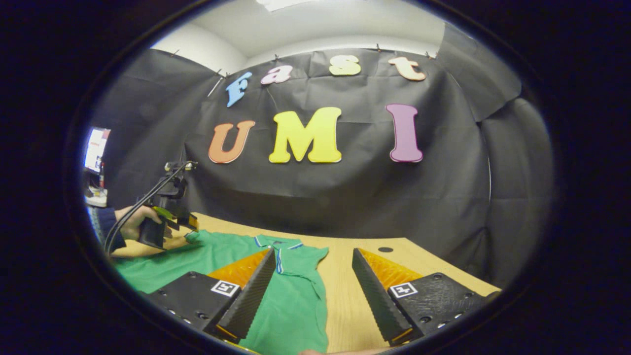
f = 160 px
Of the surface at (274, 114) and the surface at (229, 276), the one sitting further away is the surface at (274, 114).
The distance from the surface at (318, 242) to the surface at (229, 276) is 0.517m.
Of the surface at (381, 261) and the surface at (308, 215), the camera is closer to the surface at (381, 261).
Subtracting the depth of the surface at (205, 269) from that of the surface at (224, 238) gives 0.210m.
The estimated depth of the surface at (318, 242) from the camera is 0.559m.
